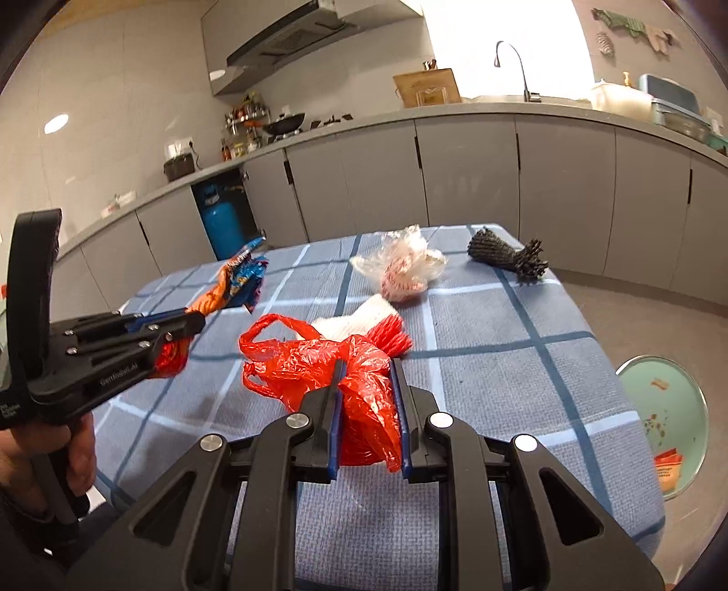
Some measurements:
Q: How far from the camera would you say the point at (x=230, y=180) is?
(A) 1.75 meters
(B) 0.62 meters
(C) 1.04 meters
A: (A)
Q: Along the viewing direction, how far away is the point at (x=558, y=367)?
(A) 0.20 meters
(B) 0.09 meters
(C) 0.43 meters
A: (A)
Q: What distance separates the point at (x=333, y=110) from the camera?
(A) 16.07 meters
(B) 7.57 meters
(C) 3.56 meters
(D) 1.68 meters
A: (D)
